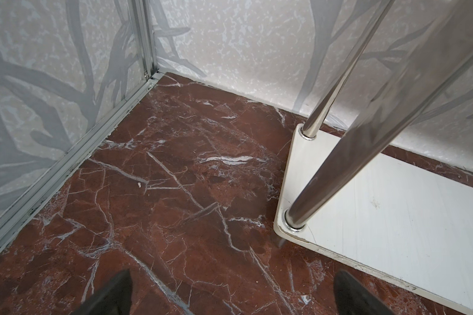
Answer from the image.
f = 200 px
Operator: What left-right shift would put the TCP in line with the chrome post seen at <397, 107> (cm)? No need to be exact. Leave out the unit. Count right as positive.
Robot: 10
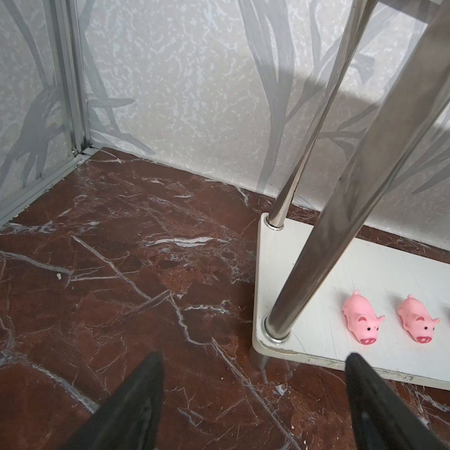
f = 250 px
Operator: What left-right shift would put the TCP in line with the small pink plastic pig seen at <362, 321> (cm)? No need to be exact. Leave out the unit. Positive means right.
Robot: 11
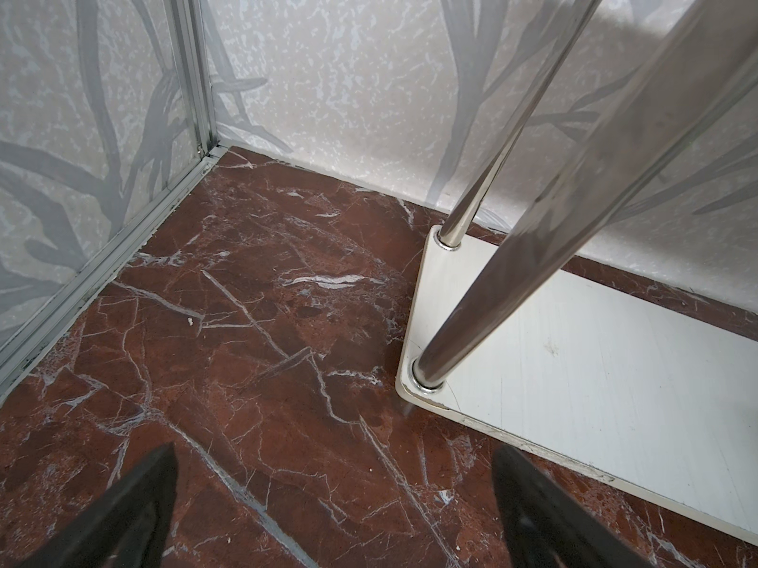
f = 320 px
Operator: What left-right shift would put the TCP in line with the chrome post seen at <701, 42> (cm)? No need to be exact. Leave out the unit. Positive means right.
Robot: 10
